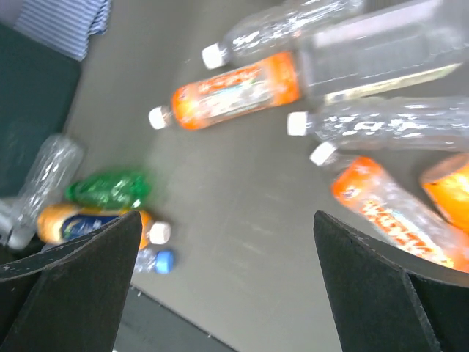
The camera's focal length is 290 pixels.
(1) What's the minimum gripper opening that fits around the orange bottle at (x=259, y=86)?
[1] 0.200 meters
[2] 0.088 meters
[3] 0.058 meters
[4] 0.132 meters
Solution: [3] 0.058 meters
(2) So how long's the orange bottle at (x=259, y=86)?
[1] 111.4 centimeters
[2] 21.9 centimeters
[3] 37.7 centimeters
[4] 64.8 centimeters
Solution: [2] 21.9 centimeters
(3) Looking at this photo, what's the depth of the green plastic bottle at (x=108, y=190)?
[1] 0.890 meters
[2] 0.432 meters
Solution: [2] 0.432 meters
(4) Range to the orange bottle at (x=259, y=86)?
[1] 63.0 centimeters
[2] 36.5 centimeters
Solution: [2] 36.5 centimeters
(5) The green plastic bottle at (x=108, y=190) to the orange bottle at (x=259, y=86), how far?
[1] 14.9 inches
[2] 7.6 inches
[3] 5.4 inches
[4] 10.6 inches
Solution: [4] 10.6 inches
